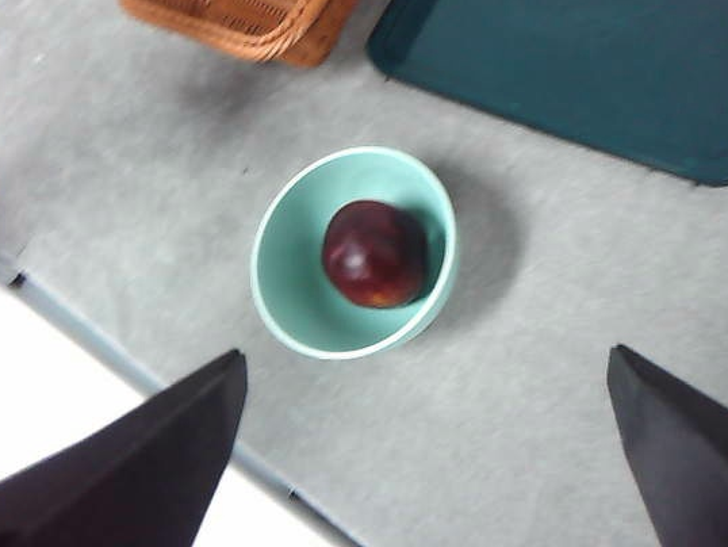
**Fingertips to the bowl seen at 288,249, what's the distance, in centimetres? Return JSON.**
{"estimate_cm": 26.1}

